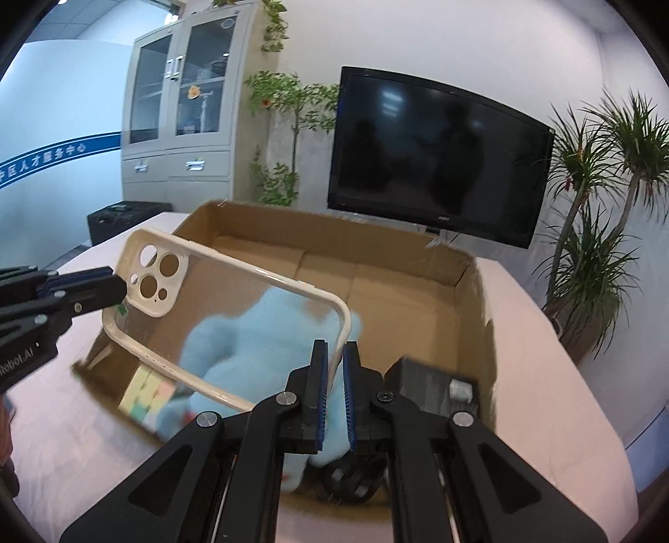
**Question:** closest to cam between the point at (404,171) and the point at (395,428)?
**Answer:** point at (395,428)

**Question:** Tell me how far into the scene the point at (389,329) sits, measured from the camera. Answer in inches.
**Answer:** 13.0

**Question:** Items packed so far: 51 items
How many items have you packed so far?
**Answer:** 51 items

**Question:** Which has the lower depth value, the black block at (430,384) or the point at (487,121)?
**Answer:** black block at (430,384)

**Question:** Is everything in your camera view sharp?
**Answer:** No, some of the things in the cardboard box look blurry.

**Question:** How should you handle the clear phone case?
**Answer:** Grip it gently by the edge so it doesn't bend.

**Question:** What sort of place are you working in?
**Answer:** You're working at a table with a pale cover in an indoor room that has a wall-mounted screen, a cabinet and plants.

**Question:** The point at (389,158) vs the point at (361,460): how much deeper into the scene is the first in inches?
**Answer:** 33.2

